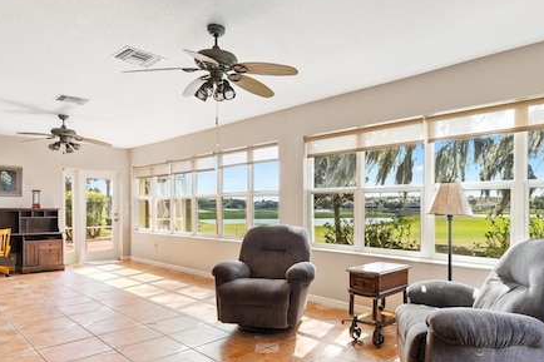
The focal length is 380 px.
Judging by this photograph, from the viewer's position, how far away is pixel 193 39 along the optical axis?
3.29m

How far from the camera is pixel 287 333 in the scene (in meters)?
3.57

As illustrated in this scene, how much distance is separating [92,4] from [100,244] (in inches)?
267

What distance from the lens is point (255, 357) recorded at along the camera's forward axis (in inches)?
119

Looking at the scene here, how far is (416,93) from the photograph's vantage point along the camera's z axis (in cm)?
397

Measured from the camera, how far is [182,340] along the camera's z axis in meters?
3.46

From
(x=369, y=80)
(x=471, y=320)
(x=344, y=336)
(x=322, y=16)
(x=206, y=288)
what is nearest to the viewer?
(x=471, y=320)

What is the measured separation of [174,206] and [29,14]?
5.10m

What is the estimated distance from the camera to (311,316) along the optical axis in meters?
4.14

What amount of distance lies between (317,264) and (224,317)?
5.22ft

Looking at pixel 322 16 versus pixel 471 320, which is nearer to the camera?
pixel 471 320

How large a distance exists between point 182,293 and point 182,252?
6.36 feet

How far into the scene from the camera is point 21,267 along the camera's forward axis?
705cm

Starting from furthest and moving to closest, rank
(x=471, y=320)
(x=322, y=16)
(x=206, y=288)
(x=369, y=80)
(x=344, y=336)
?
1. (x=206, y=288)
2. (x=369, y=80)
3. (x=344, y=336)
4. (x=322, y=16)
5. (x=471, y=320)

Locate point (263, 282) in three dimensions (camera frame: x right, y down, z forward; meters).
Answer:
(-0.07, 0.99, 3.65)

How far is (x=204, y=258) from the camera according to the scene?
261 inches

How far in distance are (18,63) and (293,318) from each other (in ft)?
11.6

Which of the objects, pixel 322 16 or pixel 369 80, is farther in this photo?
pixel 369 80

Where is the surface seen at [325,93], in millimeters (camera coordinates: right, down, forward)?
(653, -1045, 4680)

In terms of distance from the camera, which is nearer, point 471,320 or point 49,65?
point 471,320

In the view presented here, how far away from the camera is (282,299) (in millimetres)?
3426

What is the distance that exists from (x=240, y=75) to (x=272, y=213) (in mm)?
2911

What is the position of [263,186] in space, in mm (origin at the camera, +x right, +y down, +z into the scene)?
(-112, 90, 5802)
